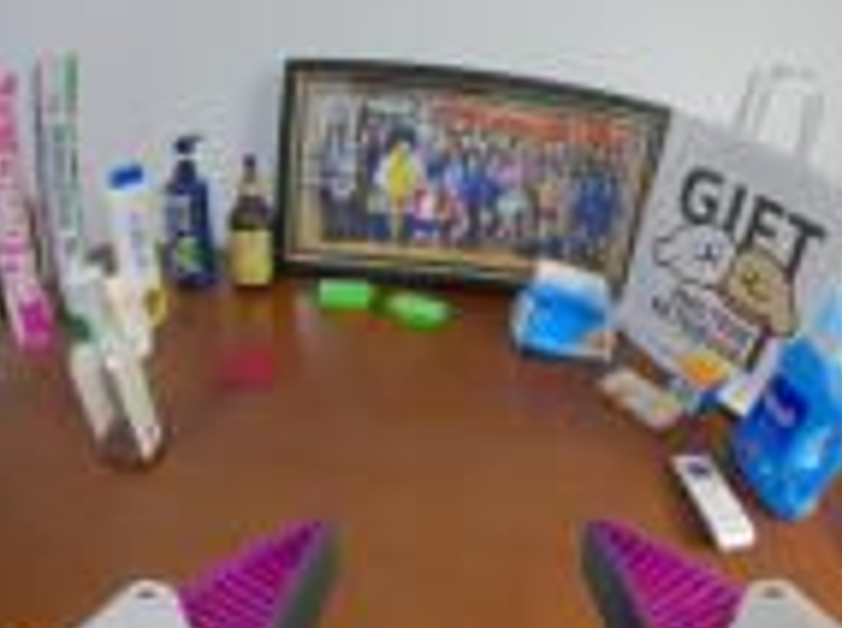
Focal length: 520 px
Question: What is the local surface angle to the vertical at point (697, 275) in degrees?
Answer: approx. 3 degrees

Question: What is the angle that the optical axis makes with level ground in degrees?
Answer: approx. 31 degrees

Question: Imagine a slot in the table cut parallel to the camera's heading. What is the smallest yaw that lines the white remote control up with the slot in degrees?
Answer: approx. 5 degrees

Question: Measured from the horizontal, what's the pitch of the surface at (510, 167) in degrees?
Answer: approx. 80 degrees

